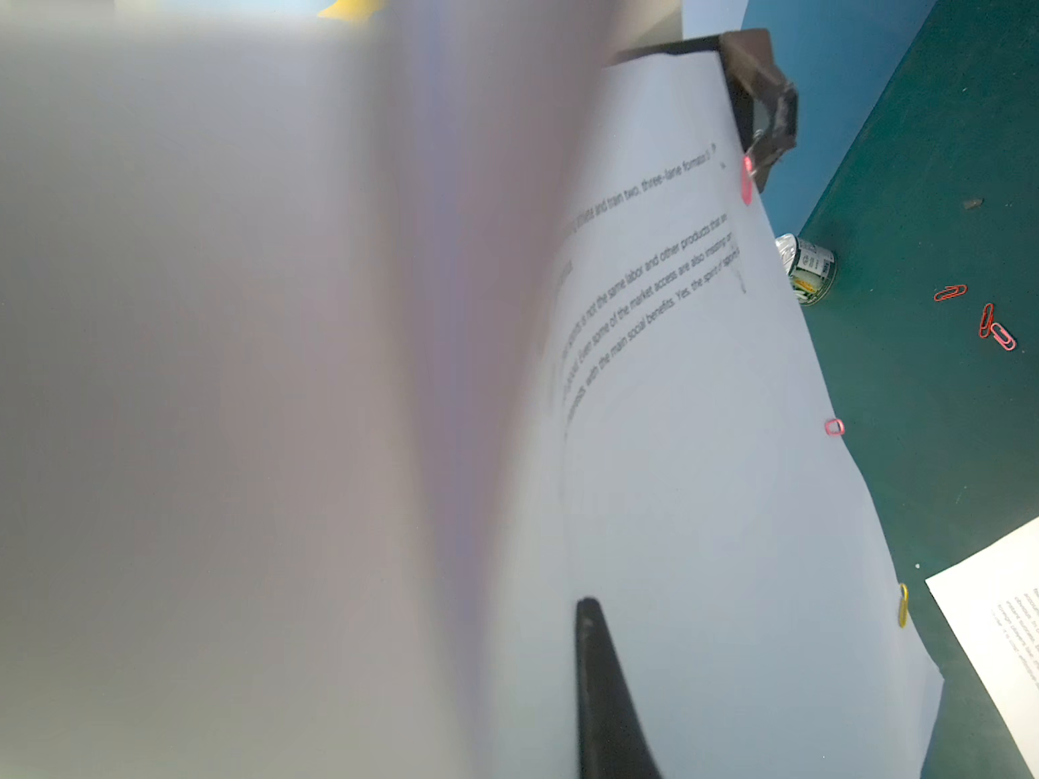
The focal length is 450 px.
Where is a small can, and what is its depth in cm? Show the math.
Location: (806, 260)
Edge pixels: (799, 238), (823, 295)
Span in pixels = sqrt((823 - 799)^2 + (295 - 238)^2) = 62 px
Physical span: about 7.7 cm
Distance = focal length * physical span / span in pixels = 450 * 7.7 / 62 = 55.9 cm
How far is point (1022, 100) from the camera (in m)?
0.406
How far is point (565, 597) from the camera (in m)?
0.079
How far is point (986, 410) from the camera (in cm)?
36.8
